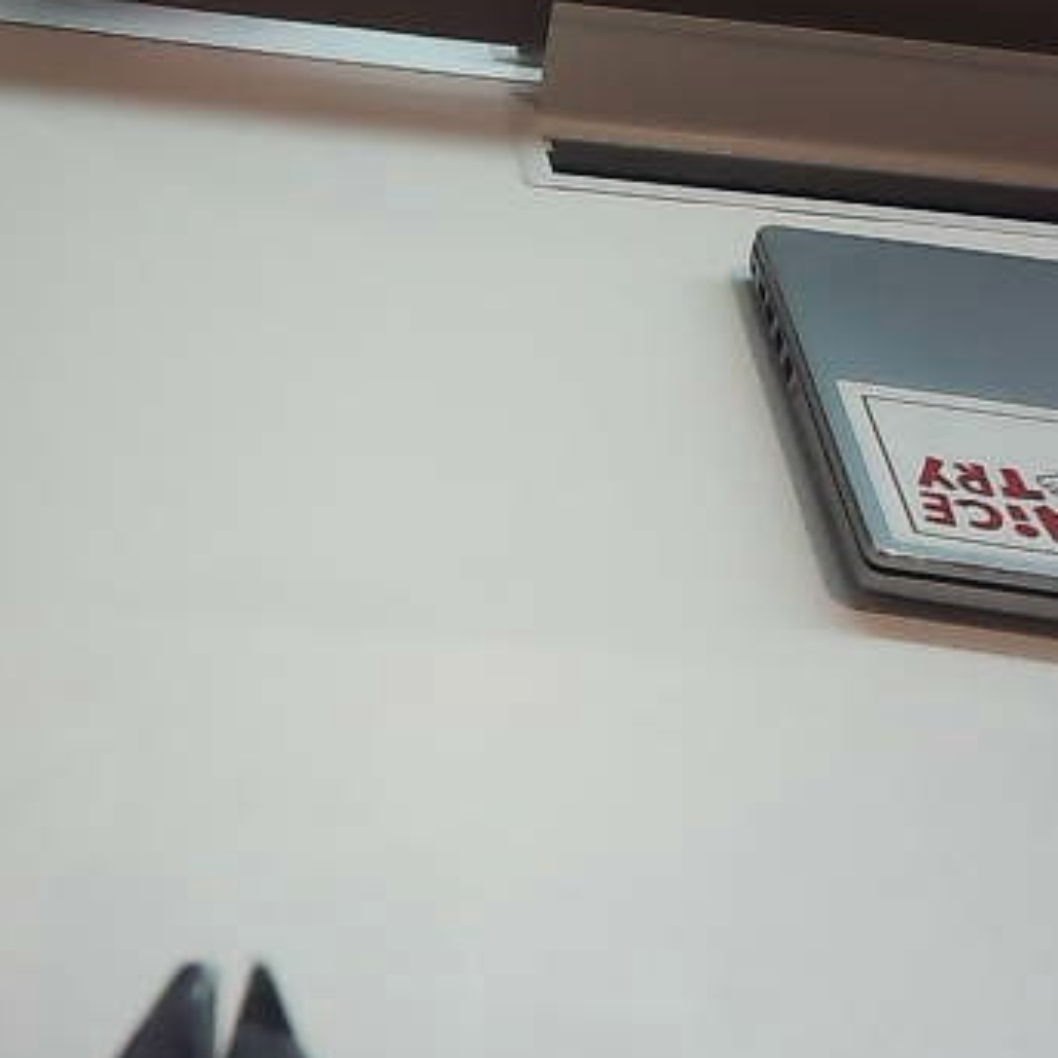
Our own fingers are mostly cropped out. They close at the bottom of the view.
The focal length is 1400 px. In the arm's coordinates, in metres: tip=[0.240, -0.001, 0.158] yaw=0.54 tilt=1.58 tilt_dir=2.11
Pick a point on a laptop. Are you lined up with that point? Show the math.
Laptop: at (1047, 439)
Spot straight below the gripper: below the picture
Offset right in the picture ≈ 0.231 m
Offset up in the picture ≈ 0.325 m
Picture right, in the arm's axes = (cos(yaw), sin(yaw)) = (cos(0.54), sin(0.54)) = (0.858, 0.514)
Picture up, in the arm's axes = (-sin(yaw), cos(yaw)) = (-0.514, 0.858)
Move = offset right · picture right + offset up · picture up = 0.231 · (0.858, 0.514) + 0.325 · (-0.514, 0.858) = (0.031, 0.398) m
New position = tip + move = (0.240, -0.001) + (0.031, 0.398) = (0.271, 0.397) m
Length of the move = √(0.031² + 0.398²) = 0.399 m
Lined up (within 0.02 m)? 0.399 ≥ 0.02, so no
